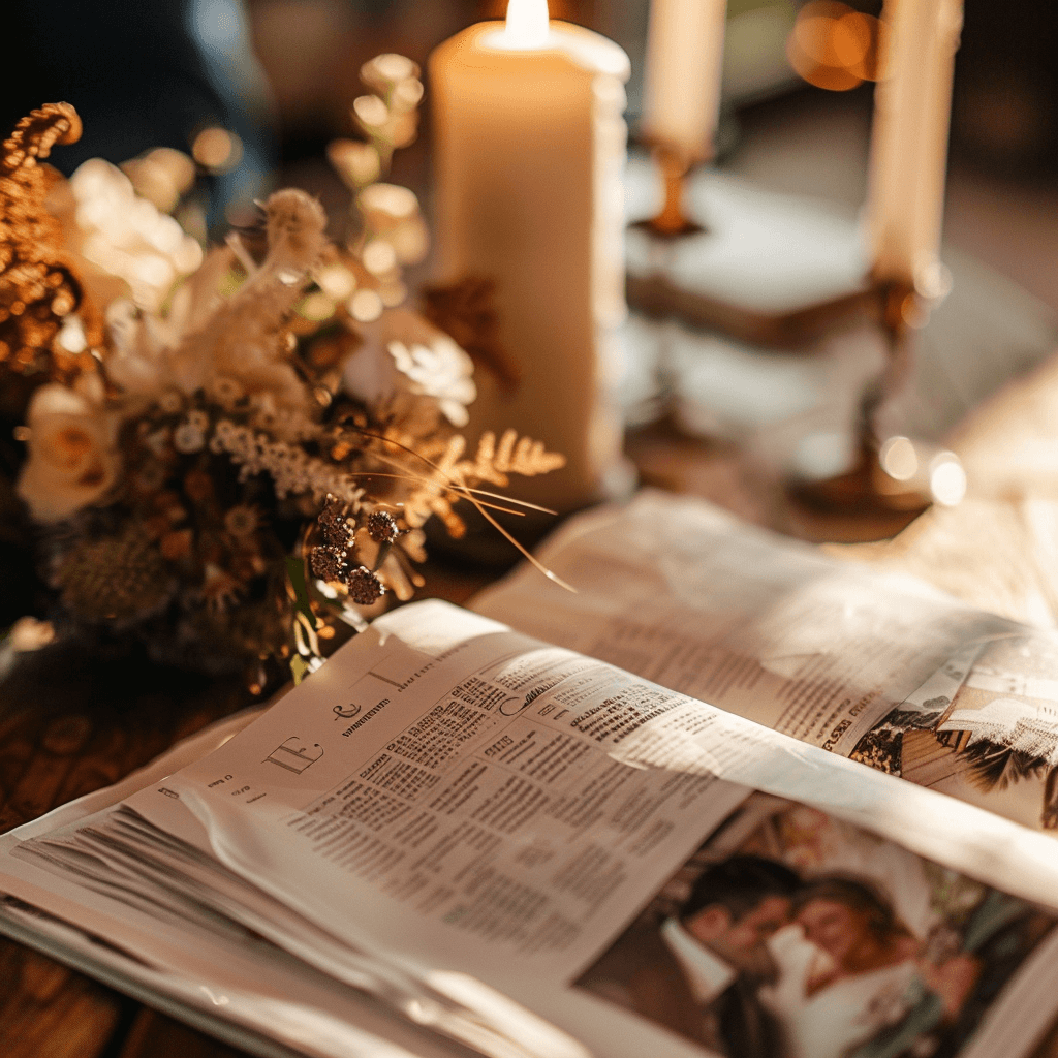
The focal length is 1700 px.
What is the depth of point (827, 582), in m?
0.656
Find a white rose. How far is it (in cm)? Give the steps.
Location: (67, 453)
Endpoints: (58, 521), (74, 391)
Apparent size = √((74 − 58)² + (521 − 391)²) = 131 px
Physical size ≈ 4.7 cm
Distance = focal length × physical size / apparent size = 1700 × 4.7 / 131 = 61.0 cm
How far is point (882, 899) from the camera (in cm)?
50.0
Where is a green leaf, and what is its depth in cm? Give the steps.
Location: (301, 587)
Endpoints: (290, 556), (312, 627)
Apparent size = √((312 − 290)² + (627 − 556)²) = 74 px
Physical size ≈ 2.6 cm
Distance = focal length × physical size / apparent size = 1700 × 2.6 / 74 = 59.7 cm
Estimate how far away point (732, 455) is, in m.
0.838
